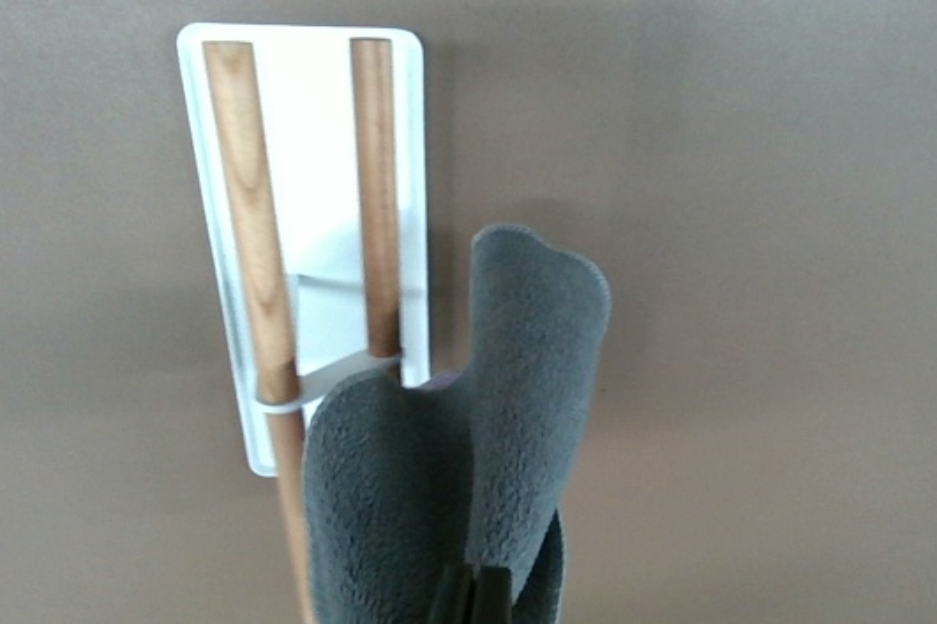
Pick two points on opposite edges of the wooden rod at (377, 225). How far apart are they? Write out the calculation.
True span ≈ 11.8 cm
Endpoints: (371, 39), (382, 356)
Span in pixels = √((382 − 371)² + (356 − 39)²) = 317 px
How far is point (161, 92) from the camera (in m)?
0.308
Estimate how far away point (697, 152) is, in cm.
37.9
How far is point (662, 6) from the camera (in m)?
0.339
